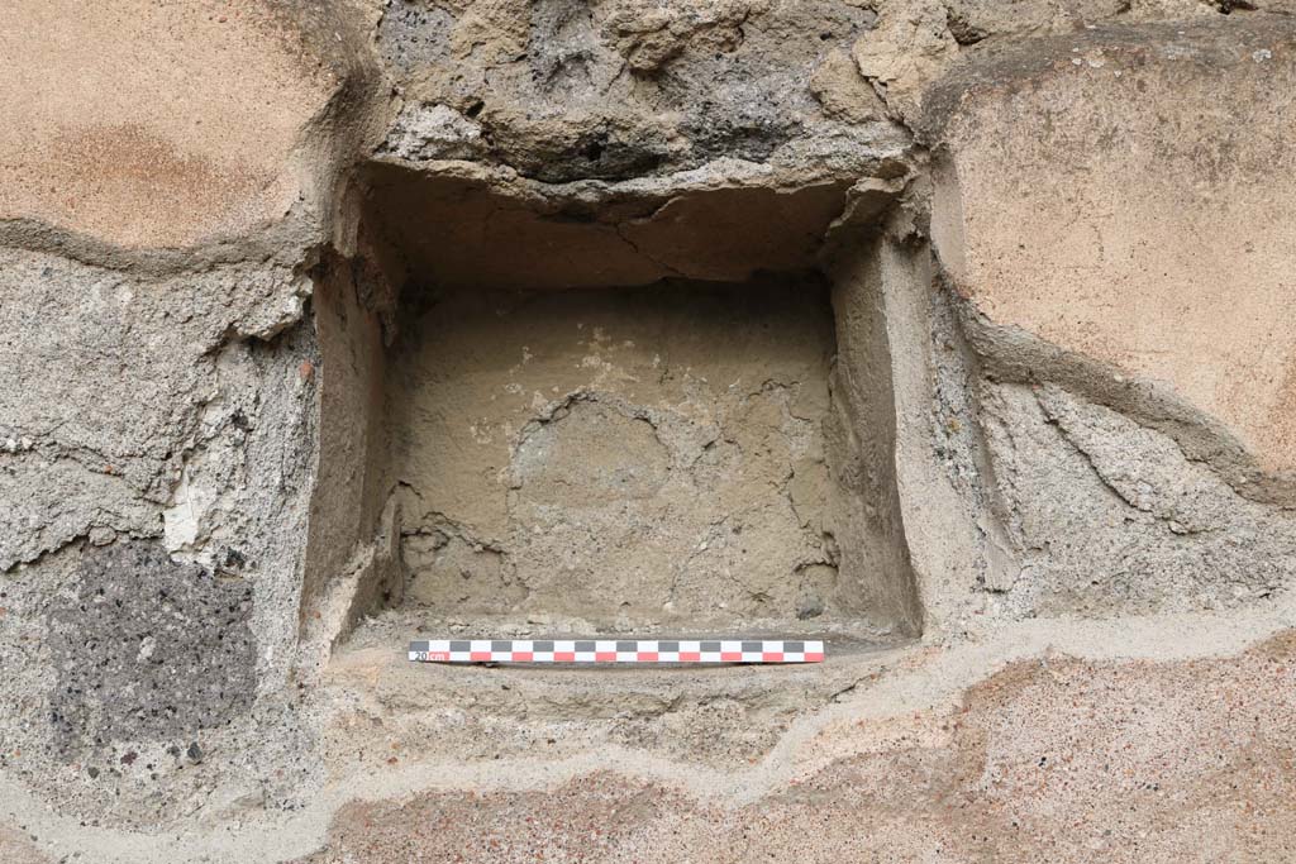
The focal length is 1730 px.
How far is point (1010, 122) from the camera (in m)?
0.793
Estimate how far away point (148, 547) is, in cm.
77.9
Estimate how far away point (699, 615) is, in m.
0.906
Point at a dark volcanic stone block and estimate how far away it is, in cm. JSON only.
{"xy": [148, 649], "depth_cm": 77.5}
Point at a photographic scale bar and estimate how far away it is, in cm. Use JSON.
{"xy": [611, 650], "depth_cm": 84.2}
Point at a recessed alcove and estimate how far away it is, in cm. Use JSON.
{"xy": [599, 434], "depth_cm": 93.1}
